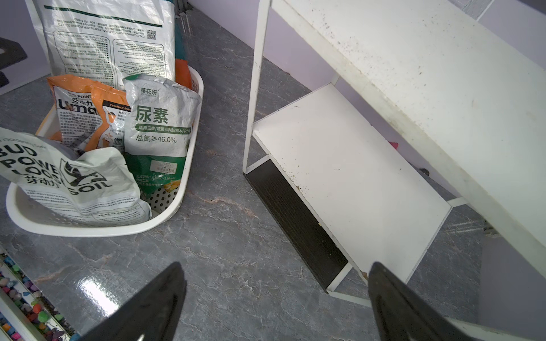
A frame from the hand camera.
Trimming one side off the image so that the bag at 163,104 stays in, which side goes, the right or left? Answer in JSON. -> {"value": "right"}
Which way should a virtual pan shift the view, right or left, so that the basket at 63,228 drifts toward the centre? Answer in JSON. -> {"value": "left"}
